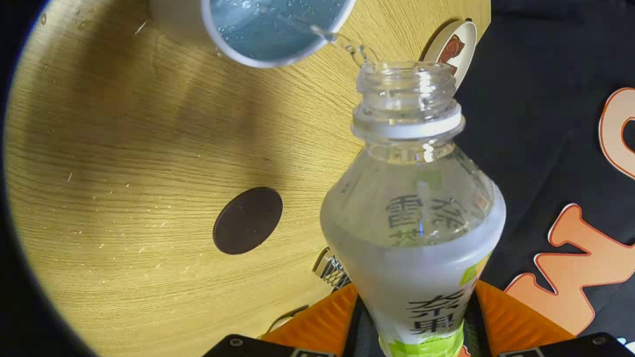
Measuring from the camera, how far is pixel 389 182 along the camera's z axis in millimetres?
79

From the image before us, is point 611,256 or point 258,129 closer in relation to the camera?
point 258,129

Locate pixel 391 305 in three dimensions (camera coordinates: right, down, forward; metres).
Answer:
(0.023, 0.053, 0.093)

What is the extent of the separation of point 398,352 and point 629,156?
2.295 feet

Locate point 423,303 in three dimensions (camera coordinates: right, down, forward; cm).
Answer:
(3.2, 4.9, 8.5)

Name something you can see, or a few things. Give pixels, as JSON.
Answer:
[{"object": "dark round coaster", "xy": [247, 218]}, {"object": "small round printed disc", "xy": [452, 48]}, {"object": "wooden table", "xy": [133, 134]}, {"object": "clear plastic bottle", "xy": [413, 221]}]

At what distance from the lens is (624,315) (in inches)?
12.17

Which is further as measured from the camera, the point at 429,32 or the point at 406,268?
the point at 429,32

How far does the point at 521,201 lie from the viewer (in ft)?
1.609

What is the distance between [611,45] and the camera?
0.372 m

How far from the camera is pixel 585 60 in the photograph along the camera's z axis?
1.389ft

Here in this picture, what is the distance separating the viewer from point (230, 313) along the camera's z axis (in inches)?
16.00

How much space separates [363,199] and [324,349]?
65 millimetres

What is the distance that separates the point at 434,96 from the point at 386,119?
14 mm

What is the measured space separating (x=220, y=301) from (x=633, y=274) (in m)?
0.839

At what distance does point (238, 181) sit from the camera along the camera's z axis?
11.56 inches

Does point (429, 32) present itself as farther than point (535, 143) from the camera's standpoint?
No

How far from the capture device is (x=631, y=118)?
353mm
